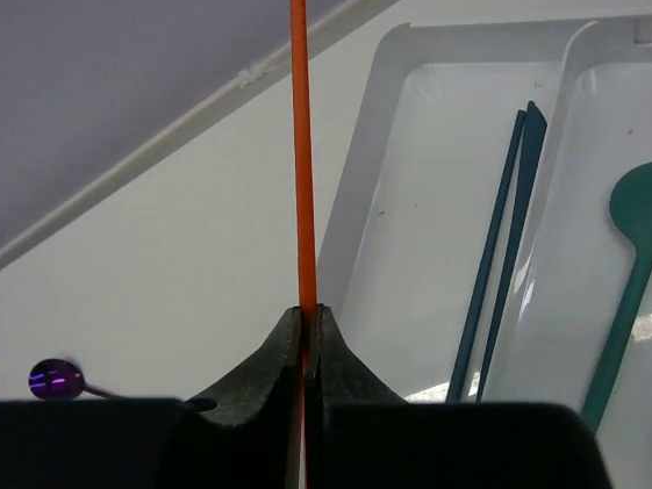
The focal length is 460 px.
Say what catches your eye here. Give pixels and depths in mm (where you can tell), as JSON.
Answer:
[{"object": "teal spoon", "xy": [638, 257], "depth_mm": 205}, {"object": "red-orange stick", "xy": [299, 141]}]

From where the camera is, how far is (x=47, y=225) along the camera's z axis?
499 millimetres

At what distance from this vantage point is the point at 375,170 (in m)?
0.290

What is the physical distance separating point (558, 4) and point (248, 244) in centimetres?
24.7

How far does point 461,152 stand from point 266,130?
15.8 centimetres

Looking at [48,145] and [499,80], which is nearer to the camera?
[499,80]

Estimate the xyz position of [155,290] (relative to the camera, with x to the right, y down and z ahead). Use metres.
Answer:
(-0.143, 0.039, 0.384)

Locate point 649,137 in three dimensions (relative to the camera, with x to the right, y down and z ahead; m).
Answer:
(0.155, -0.051, 0.219)

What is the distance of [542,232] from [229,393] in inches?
7.96

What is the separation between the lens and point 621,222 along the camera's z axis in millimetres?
211

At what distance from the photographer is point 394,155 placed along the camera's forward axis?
0.291m

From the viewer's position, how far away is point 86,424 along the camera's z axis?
33 millimetres

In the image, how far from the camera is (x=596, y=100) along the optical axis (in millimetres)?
234

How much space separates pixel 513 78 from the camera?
260mm

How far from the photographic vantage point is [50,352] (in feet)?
1.452

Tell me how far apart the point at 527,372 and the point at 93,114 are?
1.215ft

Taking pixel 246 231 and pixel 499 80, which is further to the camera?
pixel 246 231

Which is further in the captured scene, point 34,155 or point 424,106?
point 34,155
